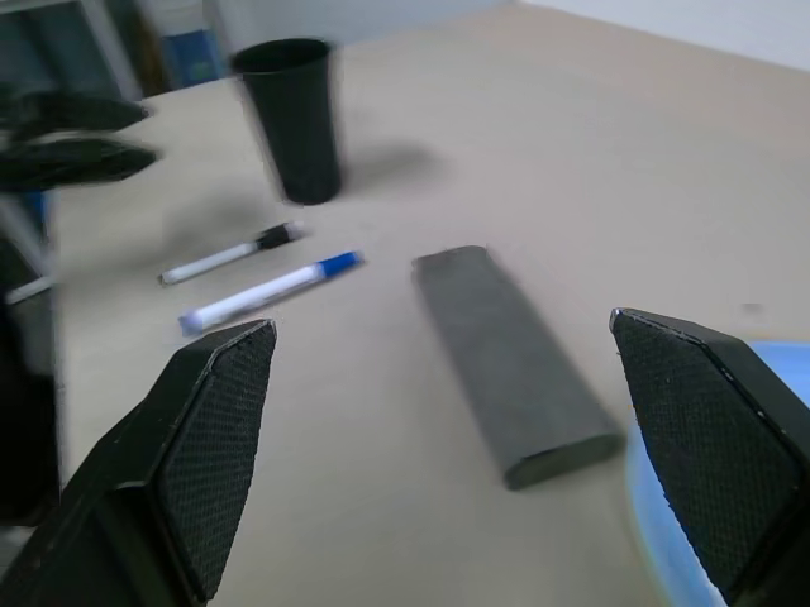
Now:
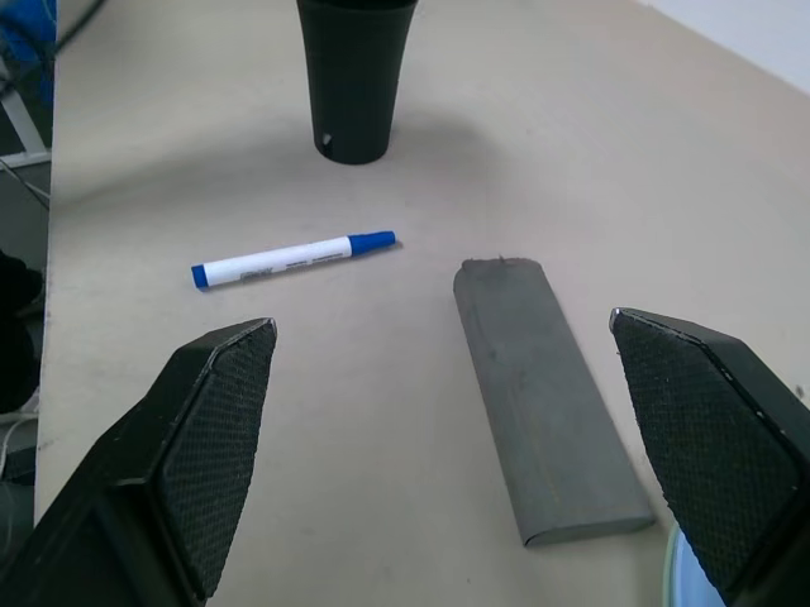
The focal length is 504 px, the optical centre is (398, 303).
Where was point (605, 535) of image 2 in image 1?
[578, 463]
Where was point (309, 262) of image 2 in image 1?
[283, 292]
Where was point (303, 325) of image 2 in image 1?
[284, 345]
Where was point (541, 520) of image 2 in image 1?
[510, 457]
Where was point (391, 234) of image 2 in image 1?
[353, 254]
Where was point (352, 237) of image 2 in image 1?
[319, 263]
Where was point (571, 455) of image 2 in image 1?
[532, 398]
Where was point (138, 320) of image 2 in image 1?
[141, 372]
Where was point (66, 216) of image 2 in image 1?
[70, 300]
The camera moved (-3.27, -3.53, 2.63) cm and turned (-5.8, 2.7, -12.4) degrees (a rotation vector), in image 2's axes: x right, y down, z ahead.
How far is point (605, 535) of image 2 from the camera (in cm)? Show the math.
In image 1: (578, 463)
Lens distortion: small
Corrected for the turn = (578, 463) rotated by (5.8, -2.7, 12.4) degrees = (516, 438)
Shift in y = 438 − 535 = -97 px
Pixels from centre = 438 − 303 = 135 px
Depth = (focal length × move down − pixels from centre × move ahead) ÷ shift = (504 × (-3.53) − 135 × 2.63) ÷ (-97) = (-1779.12 − 355.05) ÷ (-97) = -2134.17 ÷ (-97) = 22.0 cm
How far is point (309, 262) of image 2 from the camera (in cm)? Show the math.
In image 1: (283, 292)
Lens distortion: small
Corrected for the turn = (283, 292) rotated by (5.8, -2.7, 12.4) degrees = (267, 213)
Shift in y = 213 − 262 = -49 px
Pixels from centre = 213 − 303 = -90 px
Depth = (focal length × move down − pixels from centre × move ahead) ÷ shift = (504 × (-3.53) − (-90) × 2.63) ÷ (-49) = (-1779.12 − (-236.7)) ÷ (-49) = -1542.42 ÷ (-49) = 31.5 cm
